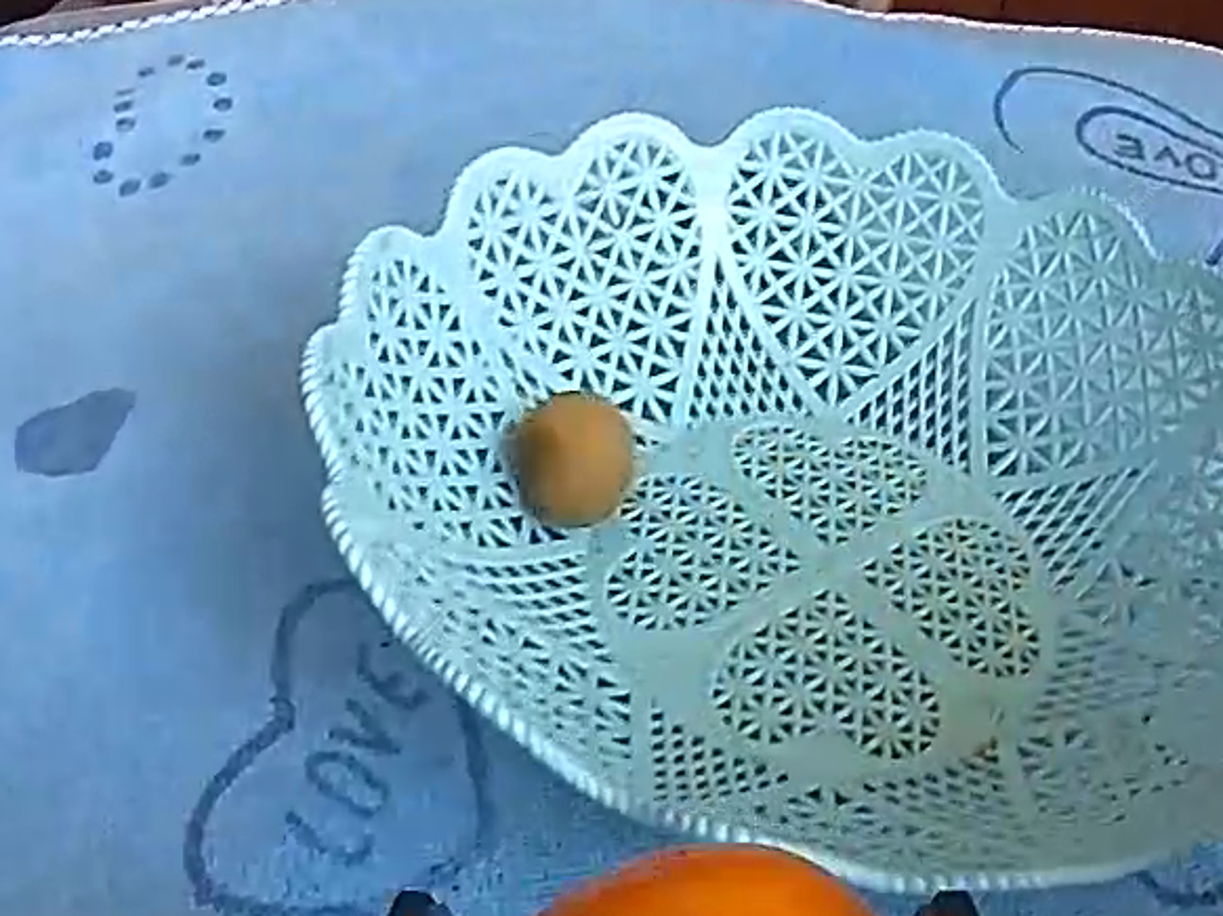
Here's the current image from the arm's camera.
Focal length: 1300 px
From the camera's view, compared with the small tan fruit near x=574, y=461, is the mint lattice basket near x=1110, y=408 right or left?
right

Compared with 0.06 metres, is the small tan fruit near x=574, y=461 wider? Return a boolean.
false

